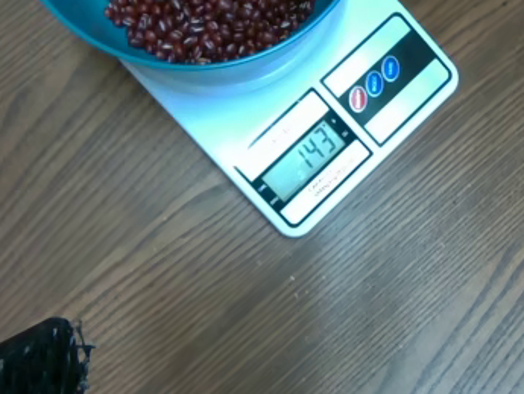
Operator: Along the line the hand is pointing, how far ahead of the fingertips does the scale near column 334, row 127 lie? Round it. Tell me briefly.
Robot: Estimated 21cm.
Operator: Sighting down the gripper, is the scale near column 334, row 127 within 2cm of that line? Write 1 for yes and 0 for no.
Robot: 0
